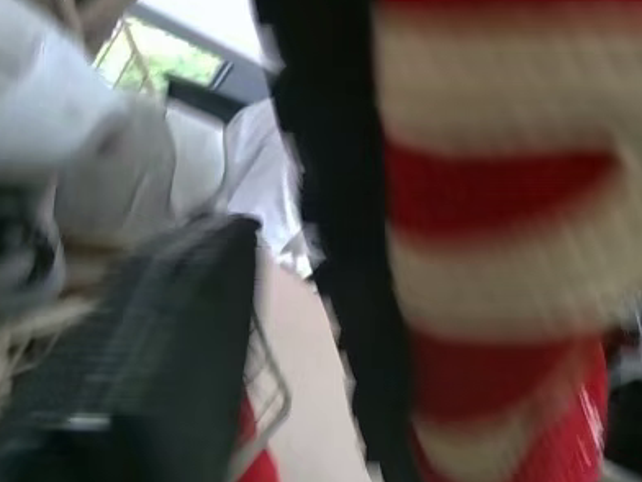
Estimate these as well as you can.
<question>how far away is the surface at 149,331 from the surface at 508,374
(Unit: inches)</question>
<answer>approx. 1.7 in</answer>
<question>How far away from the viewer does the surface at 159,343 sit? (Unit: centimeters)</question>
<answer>approx. 6.5 cm</answer>
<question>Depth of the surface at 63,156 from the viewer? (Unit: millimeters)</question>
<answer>approx. 151 mm</answer>
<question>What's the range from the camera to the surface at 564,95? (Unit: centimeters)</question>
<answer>approx. 5.6 cm</answer>
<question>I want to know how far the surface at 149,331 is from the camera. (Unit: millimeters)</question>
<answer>approx. 66 mm</answer>
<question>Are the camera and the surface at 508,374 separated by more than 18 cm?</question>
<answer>no</answer>
